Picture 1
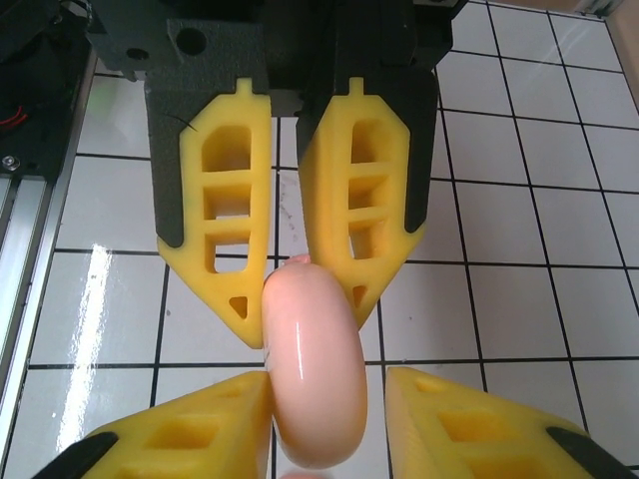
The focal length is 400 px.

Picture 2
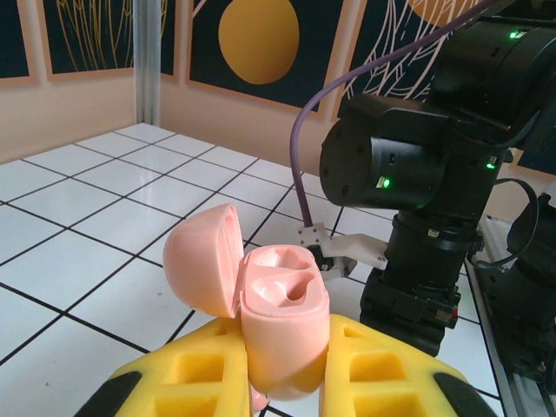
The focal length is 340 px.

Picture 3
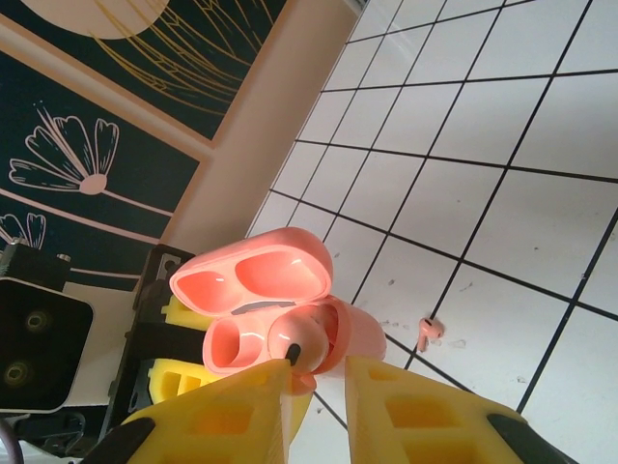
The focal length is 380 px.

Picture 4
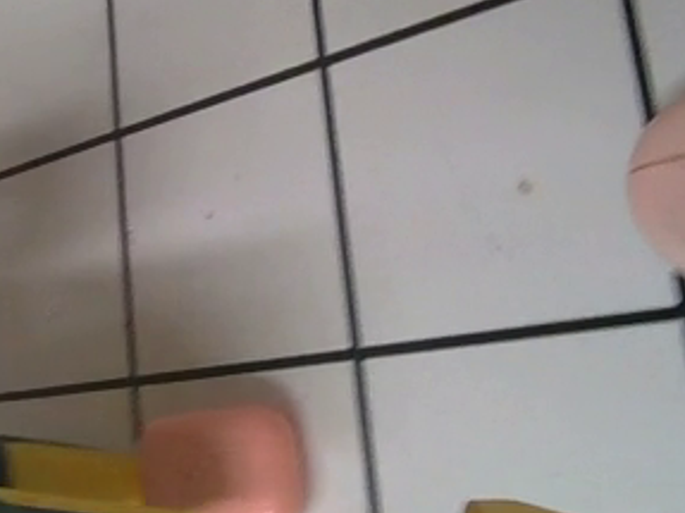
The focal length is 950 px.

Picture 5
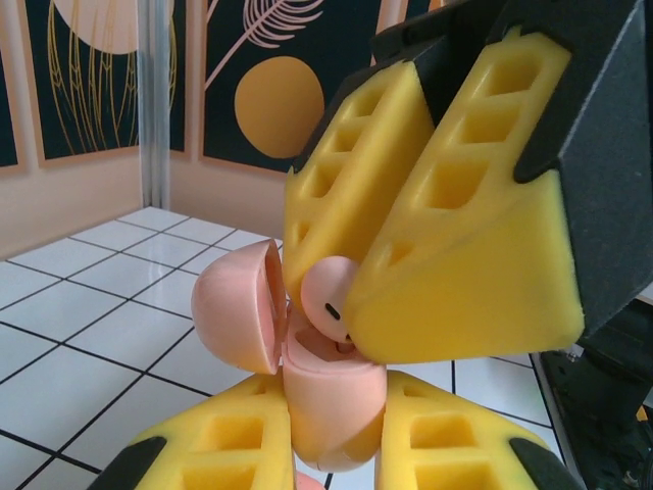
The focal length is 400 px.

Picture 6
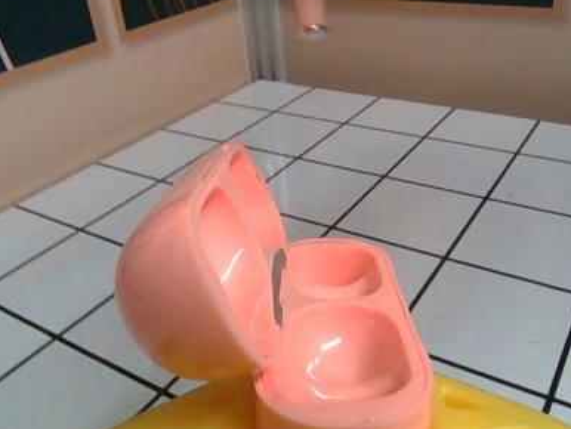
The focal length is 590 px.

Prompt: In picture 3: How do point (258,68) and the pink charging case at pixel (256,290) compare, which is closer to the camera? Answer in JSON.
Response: {"result": "pink charging case at pixel (256,290)"}

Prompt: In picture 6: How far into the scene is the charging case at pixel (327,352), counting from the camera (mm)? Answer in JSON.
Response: {"result_mm": 77}

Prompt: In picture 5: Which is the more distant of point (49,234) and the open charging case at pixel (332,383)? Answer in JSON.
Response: {"result": "point (49,234)"}

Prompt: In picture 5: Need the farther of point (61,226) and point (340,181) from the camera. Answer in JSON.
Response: {"result": "point (61,226)"}

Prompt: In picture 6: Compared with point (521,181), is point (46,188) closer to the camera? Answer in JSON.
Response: {"result": false}

